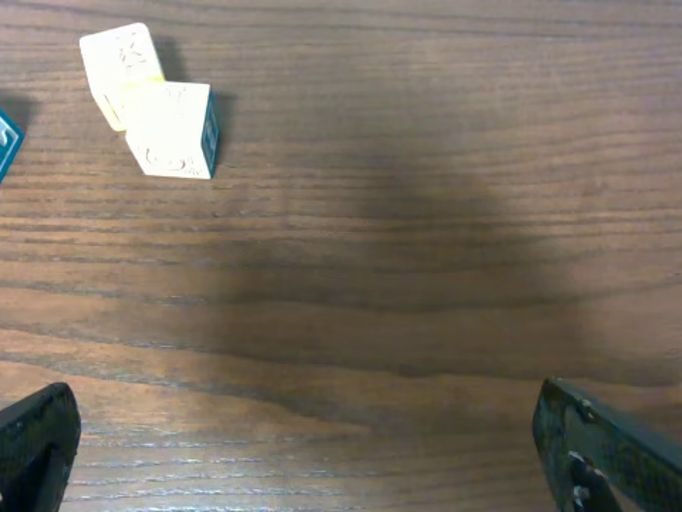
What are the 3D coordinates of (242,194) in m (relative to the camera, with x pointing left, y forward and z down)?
(0.045, 0.205, -0.028)

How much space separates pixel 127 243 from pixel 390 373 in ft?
0.403

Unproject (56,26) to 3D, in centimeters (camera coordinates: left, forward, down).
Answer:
(14.8, 22.5, -12.0)

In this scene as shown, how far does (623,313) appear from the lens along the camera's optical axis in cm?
20.6

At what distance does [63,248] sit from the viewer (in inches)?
7.35

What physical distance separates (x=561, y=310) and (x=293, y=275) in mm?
114

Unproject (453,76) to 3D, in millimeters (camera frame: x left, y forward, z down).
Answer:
(-57, 240, -92)

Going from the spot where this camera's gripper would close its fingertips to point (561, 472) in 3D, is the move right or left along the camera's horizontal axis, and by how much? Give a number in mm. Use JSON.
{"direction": "right", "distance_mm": 51}

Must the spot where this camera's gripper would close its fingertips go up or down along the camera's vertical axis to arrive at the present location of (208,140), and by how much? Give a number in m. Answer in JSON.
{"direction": "up", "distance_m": 0.084}

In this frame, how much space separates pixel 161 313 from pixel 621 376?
189mm

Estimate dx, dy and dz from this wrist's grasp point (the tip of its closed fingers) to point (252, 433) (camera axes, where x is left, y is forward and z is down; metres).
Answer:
(0.024, 0.078, 0.033)

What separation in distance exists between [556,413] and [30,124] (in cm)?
23.8

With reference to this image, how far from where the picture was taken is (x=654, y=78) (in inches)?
9.98

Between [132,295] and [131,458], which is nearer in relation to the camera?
[131,458]

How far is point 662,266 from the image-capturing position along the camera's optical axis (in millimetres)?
216

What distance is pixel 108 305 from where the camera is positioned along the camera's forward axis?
0.181 metres

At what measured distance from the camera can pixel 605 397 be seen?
0.634ft

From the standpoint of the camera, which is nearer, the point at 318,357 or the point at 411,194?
the point at 318,357

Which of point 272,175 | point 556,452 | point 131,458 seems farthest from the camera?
point 272,175

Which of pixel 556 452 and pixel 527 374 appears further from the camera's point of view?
pixel 527 374

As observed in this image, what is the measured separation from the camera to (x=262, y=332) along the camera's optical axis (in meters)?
0.185

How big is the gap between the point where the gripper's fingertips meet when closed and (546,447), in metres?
0.050

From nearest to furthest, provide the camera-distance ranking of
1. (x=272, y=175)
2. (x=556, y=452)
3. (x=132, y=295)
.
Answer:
1. (x=556, y=452)
2. (x=132, y=295)
3. (x=272, y=175)

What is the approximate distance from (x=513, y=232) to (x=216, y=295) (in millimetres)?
134

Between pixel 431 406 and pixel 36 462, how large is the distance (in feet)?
0.461

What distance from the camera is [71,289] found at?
181mm

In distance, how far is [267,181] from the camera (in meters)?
0.209
